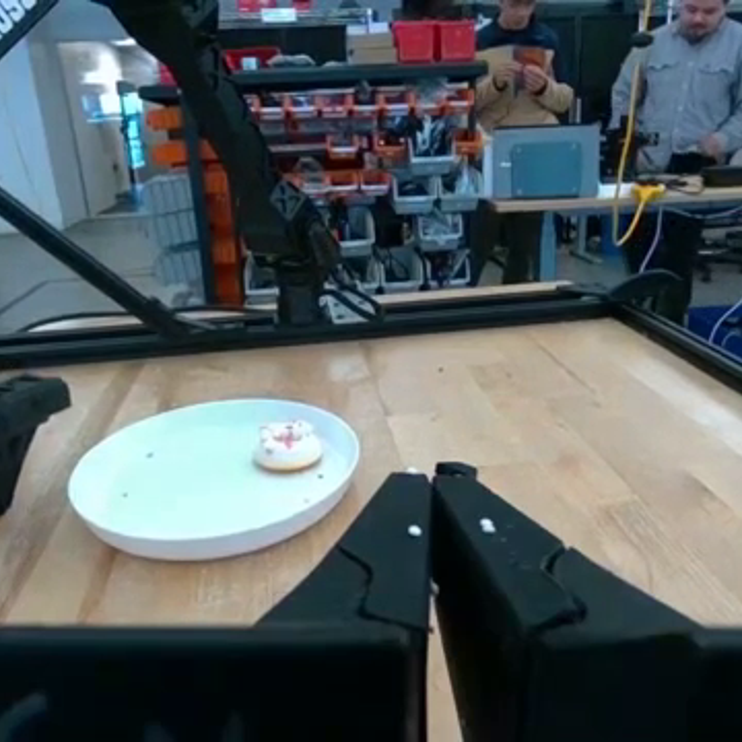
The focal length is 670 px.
The white plate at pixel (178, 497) lies to the gripper's left.
To face the white plate head-on, the arm should shift in its camera frame down.
